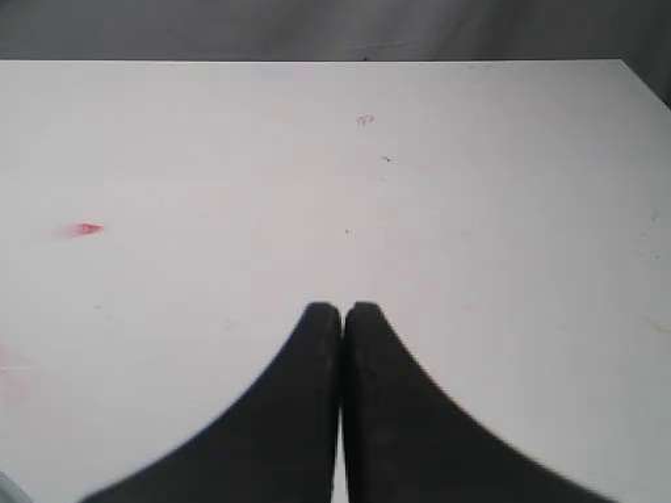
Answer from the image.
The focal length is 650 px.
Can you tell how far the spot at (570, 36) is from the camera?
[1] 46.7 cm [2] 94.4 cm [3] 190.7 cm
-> [2]
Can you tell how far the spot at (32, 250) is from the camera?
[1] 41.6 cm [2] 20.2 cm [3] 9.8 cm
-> [1]
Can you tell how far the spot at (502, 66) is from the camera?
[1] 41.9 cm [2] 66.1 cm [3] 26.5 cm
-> [2]
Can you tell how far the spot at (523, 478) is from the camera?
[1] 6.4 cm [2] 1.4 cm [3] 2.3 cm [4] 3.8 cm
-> [1]
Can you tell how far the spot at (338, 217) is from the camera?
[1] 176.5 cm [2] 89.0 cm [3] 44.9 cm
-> [3]
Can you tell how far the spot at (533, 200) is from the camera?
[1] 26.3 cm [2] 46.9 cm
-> [2]
